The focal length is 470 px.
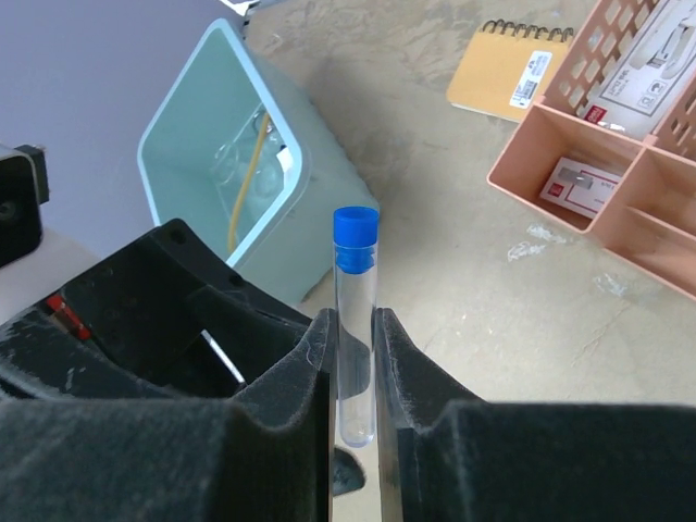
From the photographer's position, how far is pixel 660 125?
26.9 centimetres

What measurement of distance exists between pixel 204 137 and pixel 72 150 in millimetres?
207

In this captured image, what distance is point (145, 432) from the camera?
0.033 metres

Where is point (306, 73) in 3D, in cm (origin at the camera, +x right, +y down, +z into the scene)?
(-5.7, -25.7, 65.1)

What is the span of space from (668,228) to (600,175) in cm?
8.4

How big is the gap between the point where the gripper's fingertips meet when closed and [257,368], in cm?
7.5

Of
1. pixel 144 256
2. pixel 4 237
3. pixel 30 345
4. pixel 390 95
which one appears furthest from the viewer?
pixel 390 95

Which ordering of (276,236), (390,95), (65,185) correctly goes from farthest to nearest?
(65,185) > (390,95) > (276,236)

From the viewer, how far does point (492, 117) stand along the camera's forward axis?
44.6cm

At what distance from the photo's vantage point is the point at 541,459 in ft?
0.102

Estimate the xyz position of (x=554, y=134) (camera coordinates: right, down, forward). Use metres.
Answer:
(0.157, -0.096, 0.355)

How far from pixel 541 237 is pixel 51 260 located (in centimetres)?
34.7

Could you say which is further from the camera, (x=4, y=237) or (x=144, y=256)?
(x=144, y=256)

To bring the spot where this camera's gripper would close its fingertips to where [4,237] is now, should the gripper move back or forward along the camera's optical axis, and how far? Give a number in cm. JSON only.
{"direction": "forward", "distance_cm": 2.6}

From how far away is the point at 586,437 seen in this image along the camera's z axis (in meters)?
0.032

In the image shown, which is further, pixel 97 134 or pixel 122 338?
pixel 97 134

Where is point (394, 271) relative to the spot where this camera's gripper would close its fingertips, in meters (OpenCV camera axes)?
(0.045, -0.007, 0.341)

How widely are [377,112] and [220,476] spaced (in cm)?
54.7

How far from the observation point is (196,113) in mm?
608

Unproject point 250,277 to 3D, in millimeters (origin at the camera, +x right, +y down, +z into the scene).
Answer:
(-96, 17, 468)

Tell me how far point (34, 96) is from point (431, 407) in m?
0.753

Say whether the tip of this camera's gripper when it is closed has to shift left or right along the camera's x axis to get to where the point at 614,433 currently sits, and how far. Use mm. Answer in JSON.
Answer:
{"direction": "right", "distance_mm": 16}

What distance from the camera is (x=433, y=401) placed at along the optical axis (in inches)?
2.99

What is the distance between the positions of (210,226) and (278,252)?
17.6 centimetres

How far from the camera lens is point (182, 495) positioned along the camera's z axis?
0.031 m

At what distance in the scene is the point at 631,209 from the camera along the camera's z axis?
297mm

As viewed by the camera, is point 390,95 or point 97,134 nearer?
point 390,95
